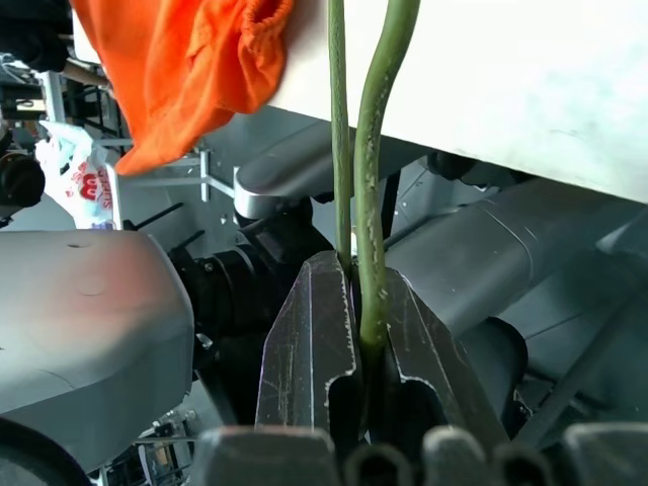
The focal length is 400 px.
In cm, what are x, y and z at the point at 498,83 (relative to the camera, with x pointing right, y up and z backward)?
(7.2, 6.4, -16.3)

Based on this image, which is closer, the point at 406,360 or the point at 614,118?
the point at 406,360

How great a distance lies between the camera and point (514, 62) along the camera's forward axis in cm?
15.5

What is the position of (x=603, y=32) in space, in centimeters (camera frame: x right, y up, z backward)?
(9.3, 6.8, -13.3)

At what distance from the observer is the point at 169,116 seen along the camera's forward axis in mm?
300

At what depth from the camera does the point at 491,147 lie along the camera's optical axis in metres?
0.17

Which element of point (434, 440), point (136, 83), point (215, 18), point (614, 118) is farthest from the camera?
point (136, 83)

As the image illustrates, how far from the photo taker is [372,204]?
0.07 meters

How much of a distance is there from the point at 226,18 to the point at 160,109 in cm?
11.5

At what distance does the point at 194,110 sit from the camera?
27.6 centimetres

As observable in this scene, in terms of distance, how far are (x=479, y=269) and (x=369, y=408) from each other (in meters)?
0.29

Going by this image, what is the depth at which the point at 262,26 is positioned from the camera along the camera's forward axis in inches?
8.93

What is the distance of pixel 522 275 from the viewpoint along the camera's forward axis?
13.35 inches

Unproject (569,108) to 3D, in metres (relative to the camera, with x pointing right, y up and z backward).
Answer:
(0.091, 0.048, -0.147)

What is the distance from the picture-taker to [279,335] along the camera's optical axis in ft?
0.22

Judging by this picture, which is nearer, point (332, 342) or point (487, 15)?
point (332, 342)

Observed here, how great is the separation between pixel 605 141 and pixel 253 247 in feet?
1.03

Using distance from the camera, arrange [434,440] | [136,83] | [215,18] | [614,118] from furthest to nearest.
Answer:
1. [136,83]
2. [215,18]
3. [614,118]
4. [434,440]

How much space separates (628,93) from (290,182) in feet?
1.22

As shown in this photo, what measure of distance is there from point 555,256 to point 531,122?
235mm

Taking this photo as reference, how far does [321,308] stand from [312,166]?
42.8cm

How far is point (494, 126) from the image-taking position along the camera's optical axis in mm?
168
